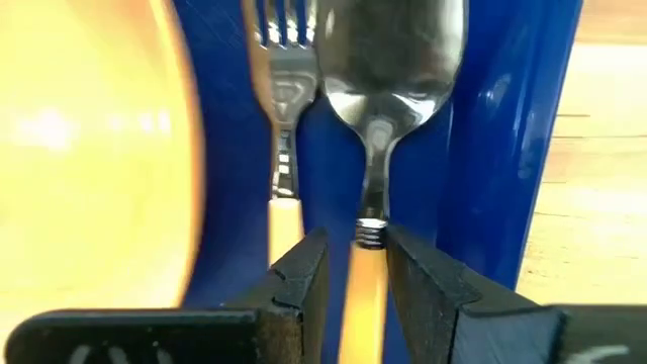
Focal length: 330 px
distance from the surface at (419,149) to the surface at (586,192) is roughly 5.6 cm
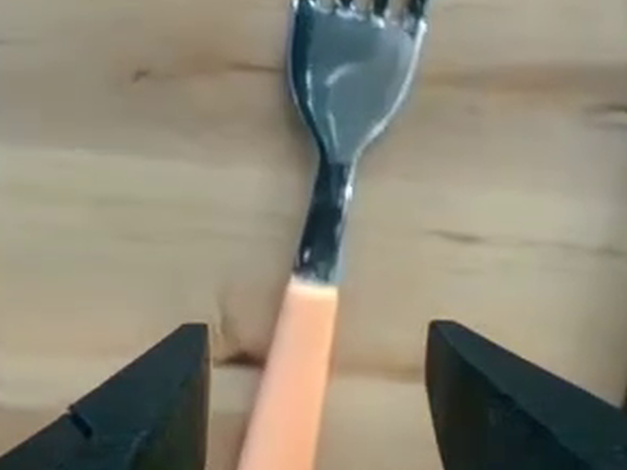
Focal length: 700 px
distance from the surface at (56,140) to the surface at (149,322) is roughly 4.2 cm
